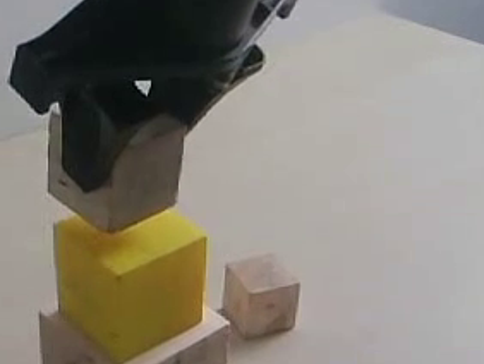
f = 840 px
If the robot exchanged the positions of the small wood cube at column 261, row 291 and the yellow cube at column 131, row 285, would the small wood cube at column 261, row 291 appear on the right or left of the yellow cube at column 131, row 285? left
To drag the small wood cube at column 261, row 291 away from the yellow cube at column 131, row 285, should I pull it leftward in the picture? no
